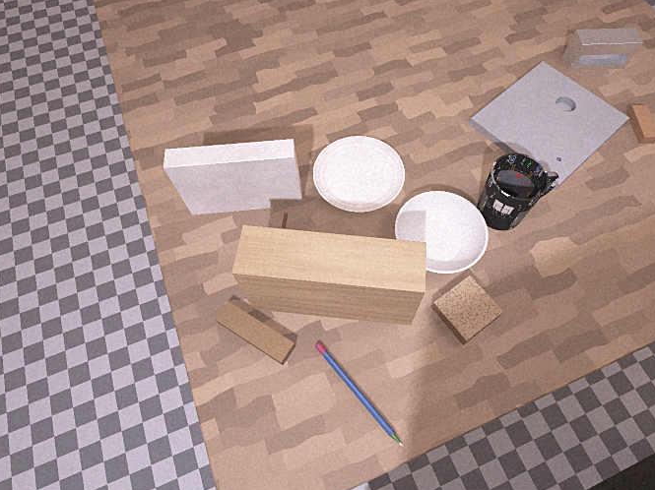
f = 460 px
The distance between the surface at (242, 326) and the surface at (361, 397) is 16.5 cm.
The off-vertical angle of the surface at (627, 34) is 90°.
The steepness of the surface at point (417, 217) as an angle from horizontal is 43°.
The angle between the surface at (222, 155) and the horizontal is 0°.
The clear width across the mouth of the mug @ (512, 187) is 6.7 cm.
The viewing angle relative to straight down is 26°.
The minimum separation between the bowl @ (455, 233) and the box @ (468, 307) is 1.1 cm.
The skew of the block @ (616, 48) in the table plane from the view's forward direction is 86°.
